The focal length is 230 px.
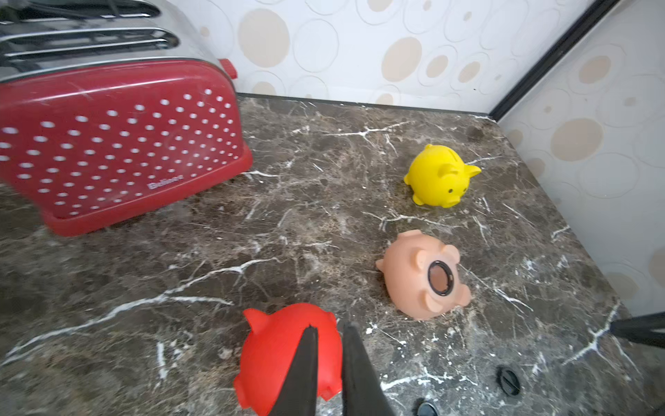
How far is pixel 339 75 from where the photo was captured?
58.8cm

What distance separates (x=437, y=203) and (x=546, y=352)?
30.3cm

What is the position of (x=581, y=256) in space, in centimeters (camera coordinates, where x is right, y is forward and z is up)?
(59.7, 54.8, -10.7)

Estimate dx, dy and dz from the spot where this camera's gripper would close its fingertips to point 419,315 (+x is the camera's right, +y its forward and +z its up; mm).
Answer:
(125, 228, -89)

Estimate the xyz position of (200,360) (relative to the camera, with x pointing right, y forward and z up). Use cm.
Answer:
(-16.0, 28.9, -17.8)

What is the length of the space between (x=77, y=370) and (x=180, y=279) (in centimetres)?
12.4

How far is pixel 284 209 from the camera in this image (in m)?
0.417

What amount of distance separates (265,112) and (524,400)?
0.676 m

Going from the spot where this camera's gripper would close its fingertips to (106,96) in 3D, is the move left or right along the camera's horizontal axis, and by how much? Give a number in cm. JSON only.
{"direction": "left", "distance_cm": 21.3}

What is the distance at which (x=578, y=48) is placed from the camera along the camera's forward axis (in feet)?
1.999

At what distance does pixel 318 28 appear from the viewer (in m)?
0.491

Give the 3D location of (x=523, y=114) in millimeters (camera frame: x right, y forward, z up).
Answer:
(618, 738, 278)

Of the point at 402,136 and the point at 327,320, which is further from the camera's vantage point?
the point at 402,136

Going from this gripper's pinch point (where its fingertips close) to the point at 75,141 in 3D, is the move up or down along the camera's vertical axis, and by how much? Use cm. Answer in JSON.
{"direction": "up", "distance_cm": 11.3}

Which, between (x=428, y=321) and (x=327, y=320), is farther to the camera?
(x=428, y=321)

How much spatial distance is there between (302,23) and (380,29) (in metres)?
0.175

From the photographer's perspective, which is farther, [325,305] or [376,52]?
[376,52]

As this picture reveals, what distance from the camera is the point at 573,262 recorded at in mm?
531

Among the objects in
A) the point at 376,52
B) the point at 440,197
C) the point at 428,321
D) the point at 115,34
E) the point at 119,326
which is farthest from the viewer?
the point at 376,52

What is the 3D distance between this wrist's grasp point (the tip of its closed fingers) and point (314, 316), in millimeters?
185

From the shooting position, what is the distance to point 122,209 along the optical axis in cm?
31.9

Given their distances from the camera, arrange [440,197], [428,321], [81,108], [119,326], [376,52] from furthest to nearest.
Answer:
[376,52], [440,197], [428,321], [119,326], [81,108]

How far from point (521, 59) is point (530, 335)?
0.678 m

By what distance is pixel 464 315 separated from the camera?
405 millimetres

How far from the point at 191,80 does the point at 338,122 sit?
13.98 inches

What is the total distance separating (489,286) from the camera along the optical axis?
1.465ft

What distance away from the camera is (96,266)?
1.014 feet
